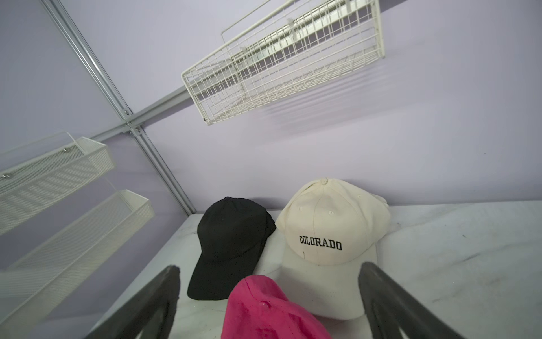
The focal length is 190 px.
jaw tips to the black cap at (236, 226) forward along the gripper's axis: 27 cm
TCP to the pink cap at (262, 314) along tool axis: 9 cm
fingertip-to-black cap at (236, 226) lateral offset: 8 cm to the left
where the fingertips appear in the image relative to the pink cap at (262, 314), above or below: above
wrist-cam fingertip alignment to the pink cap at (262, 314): 1 cm to the left, 21 cm down
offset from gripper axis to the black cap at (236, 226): 8 cm to the left, 22 cm down
